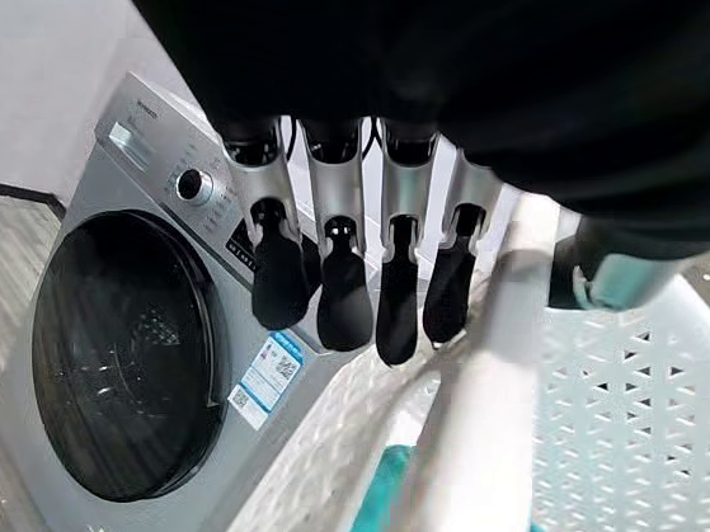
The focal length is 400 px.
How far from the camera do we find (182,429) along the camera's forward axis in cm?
48.1

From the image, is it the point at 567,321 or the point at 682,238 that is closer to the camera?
the point at 682,238

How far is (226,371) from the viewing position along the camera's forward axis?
487mm

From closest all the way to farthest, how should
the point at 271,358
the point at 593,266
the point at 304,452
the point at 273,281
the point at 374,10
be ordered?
the point at 374,10 < the point at 593,266 < the point at 273,281 < the point at 304,452 < the point at 271,358

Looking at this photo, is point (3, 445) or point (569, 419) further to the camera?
point (3, 445)

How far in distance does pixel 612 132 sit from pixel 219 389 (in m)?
0.496

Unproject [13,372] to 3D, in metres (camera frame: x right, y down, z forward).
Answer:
(-0.565, 0.178, 0.685)

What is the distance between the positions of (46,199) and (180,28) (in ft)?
5.946

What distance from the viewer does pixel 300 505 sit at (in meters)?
0.133

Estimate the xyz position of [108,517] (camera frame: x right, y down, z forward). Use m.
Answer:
(-0.344, 0.353, 0.560)

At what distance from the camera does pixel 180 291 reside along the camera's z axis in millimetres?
504

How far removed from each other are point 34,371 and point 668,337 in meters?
0.824

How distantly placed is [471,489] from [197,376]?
18.40 inches

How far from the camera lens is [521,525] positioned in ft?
0.213

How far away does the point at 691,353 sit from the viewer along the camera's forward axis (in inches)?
5.01

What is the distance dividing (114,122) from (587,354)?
668mm

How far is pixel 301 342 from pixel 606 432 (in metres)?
0.327

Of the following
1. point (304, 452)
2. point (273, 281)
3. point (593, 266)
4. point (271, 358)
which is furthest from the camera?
point (271, 358)

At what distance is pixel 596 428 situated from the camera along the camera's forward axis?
0.162 metres

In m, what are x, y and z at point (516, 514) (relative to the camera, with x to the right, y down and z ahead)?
(0.028, 0.043, 0.065)

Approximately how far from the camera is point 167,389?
1.680 feet

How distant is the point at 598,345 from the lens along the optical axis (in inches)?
5.44
